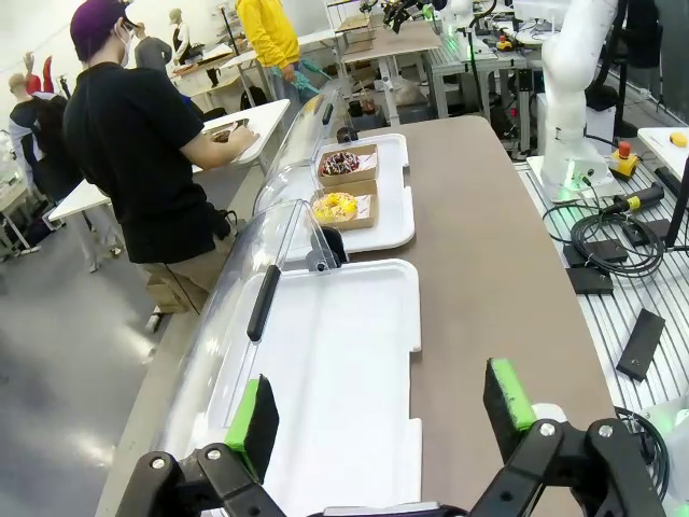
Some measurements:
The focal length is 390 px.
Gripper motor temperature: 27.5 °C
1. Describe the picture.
A gripper with green-edged fingers faces a table with white trays under clear covers, two boxed donuts, and people and robot equipment in the background.
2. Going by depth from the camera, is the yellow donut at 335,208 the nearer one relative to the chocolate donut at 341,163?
Yes
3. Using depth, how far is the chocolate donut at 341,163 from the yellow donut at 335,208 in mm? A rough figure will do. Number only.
180
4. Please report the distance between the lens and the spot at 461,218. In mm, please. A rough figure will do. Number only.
713
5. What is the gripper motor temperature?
27.5 °C
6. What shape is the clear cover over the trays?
The clear cover is curved, like part of a cylinder.
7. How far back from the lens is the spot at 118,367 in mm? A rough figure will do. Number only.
1904
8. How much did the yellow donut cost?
I can't tell the donut's price from the photo.
